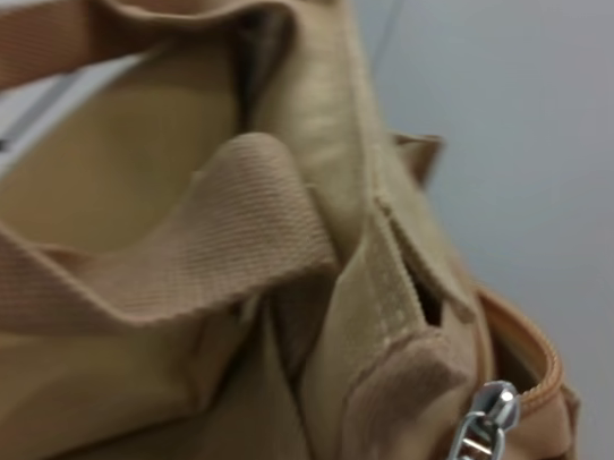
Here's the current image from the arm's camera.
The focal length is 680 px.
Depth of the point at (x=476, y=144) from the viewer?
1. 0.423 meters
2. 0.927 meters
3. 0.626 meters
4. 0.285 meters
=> 3
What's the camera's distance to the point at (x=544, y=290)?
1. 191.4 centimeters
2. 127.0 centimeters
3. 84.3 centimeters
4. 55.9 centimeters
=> 4
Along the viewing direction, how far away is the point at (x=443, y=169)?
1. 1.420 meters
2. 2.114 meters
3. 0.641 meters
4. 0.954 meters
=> 3
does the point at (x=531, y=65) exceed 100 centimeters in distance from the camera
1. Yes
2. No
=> 2
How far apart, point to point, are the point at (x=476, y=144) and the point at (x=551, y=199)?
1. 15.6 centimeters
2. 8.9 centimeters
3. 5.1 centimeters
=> 2
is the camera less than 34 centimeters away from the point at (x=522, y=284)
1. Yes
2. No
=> 2
